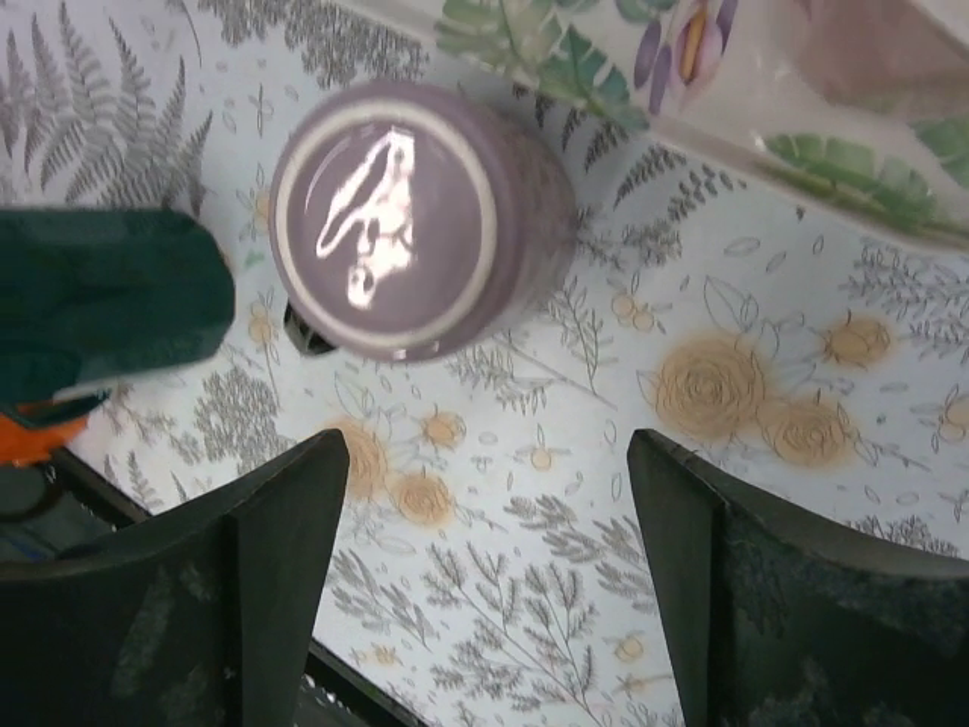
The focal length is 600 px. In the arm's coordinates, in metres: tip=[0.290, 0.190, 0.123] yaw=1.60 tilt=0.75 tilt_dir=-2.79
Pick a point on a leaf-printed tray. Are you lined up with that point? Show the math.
Leaf-printed tray: pixel (698, 71)
Going straight down, the gripper lands at: (560, 372)
Error right in the image ≈ 0.051 m
Error up in the image ≈ 0.113 m
Image right, in the arm's axes = (cos(yaw), sin(yaw)) = (cos(1.60), sin(1.60)) = (-0.029, 1.000)
Image up, in the arm's axes = (-sin(yaw), cos(yaw)) = (-1.000, -0.029)
Move = error right × image right + error up × image up = 0.051 × (-0.029, 1.000) + 0.113 × (-1.000, -0.029) = (-0.114, 0.048) m
New position = tip + move = (0.290, 0.190) + (-0.114, 0.048) = (0.176, 0.238) m
Length of the move = √((-0.114)² + 0.048²) = 0.124 m
Lined up (within 0.02 m)? 0.124 ≥ 0.02, so no
